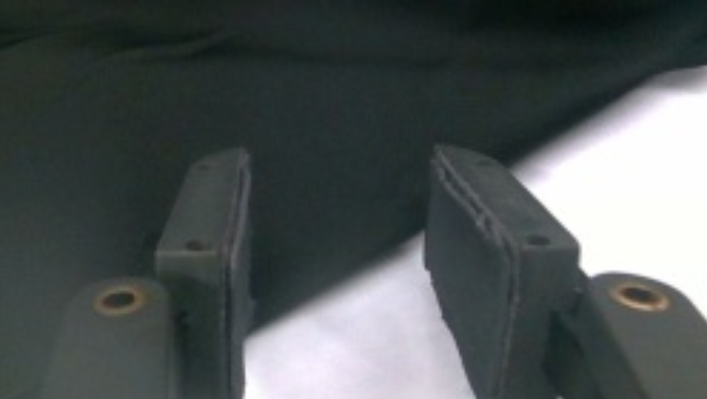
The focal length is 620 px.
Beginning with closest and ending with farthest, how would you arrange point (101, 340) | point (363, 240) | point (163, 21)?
point (101, 340), point (363, 240), point (163, 21)

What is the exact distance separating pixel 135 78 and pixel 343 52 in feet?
0.158

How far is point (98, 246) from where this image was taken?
114 mm

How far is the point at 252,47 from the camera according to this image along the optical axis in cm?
14.4

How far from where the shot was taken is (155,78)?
136 mm

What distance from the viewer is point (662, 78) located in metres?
0.137

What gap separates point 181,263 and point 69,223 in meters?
0.056

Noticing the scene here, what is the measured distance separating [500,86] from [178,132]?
7.2 cm

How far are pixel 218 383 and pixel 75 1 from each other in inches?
4.64

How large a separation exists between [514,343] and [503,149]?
71 millimetres

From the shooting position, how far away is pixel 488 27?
0.147 m

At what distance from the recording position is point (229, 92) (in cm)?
13.6

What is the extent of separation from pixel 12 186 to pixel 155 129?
31 mm

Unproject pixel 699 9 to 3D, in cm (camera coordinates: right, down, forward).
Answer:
(7.5, -4.2, 14.2)

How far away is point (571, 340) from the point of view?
0.070 meters

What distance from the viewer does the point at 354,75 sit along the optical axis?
0.460ft

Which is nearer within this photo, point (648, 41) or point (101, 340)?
point (101, 340)

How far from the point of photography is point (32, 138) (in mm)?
126

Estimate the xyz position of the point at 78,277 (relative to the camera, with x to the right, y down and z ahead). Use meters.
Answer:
(-0.050, 0.014, 0.109)

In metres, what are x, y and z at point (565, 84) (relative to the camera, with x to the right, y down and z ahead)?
(0.046, -0.025, 0.139)

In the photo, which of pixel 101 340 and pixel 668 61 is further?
pixel 668 61

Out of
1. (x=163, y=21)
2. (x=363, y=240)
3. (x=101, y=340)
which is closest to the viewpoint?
(x=101, y=340)

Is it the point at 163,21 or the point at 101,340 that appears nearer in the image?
the point at 101,340
